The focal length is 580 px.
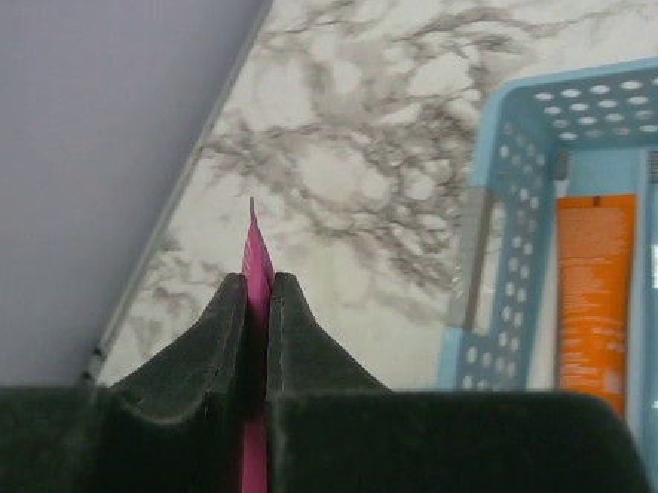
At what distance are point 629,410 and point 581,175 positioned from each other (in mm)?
144

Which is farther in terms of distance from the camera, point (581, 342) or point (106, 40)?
point (106, 40)

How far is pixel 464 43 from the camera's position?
472 millimetres

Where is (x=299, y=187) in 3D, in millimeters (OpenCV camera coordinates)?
(-28, -54, 535)

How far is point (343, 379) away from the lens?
0.083 meters

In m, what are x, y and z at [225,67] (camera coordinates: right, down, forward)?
(-0.130, -0.223, 0.708)

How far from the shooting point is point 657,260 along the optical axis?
0.338m

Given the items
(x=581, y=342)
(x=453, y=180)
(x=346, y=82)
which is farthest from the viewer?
(x=346, y=82)

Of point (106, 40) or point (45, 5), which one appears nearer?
point (45, 5)

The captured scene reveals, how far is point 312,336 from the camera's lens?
10.1cm

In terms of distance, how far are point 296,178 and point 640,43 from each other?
0.291 metres

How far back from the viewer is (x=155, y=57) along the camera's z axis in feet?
2.104

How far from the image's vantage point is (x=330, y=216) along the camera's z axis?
501 mm

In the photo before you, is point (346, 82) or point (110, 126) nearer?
point (346, 82)

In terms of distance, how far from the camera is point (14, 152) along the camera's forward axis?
22.35 inches

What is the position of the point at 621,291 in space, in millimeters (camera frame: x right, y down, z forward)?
(160, 24, 330)

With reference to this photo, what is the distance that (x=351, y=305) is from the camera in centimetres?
45.9

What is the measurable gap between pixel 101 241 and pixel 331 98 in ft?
1.063

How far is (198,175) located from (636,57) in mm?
433

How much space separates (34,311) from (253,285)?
23.50 inches

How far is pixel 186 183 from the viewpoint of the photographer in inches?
26.03

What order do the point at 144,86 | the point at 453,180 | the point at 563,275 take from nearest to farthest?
1. the point at 563,275
2. the point at 453,180
3. the point at 144,86

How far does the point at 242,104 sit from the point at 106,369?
1.080 feet
